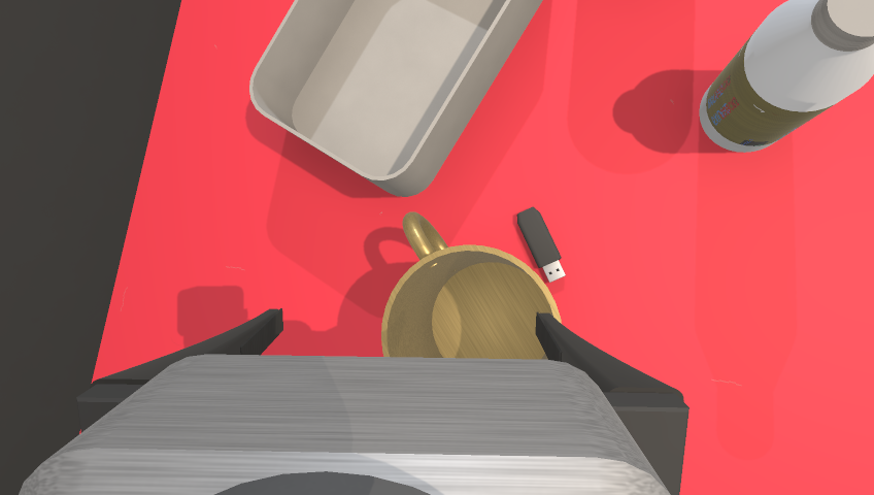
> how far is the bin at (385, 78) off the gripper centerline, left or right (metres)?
left: 0.035 m
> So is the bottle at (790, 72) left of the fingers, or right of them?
right
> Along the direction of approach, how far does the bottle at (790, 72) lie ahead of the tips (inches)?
4.2 in
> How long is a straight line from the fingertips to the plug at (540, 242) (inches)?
8.3 in
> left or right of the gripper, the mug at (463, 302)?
right
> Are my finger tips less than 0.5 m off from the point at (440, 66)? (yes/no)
yes
